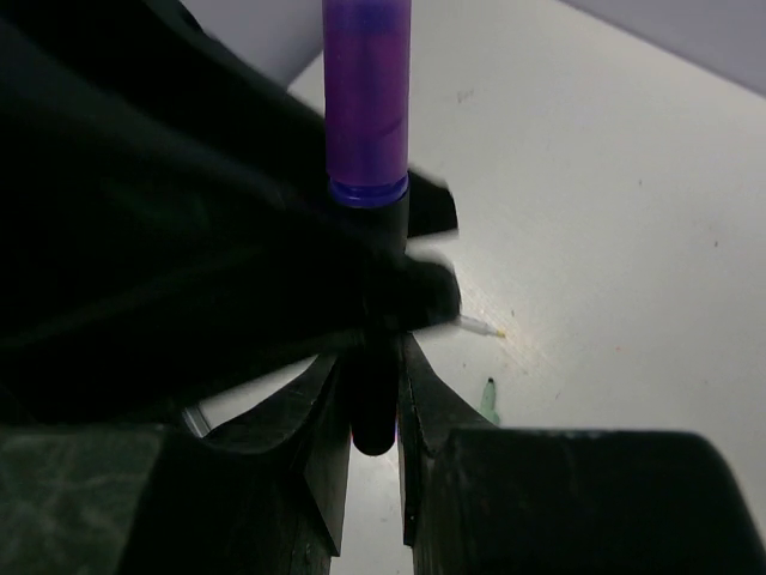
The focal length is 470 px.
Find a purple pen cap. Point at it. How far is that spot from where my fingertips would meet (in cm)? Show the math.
Where the fingertips would meet: pixel (375, 343), depth ≈ 14.9 cm
Purple pen cap: pixel (365, 30), depth ≈ 7.4 cm
Ahead = object depth − fingertip depth = 7.4 − 14.9 = -7.5 cm
Right of the fingertips ≈ 0.1 cm
Down from the fingertips ≈ -5.9 cm
Distance = √(ahead² + right² + down²) = √((-7.5)² + 0.1² + (-5.9)²) = 9.5 cm
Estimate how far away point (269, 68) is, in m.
0.735
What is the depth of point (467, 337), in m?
0.510
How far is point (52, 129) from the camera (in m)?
0.073
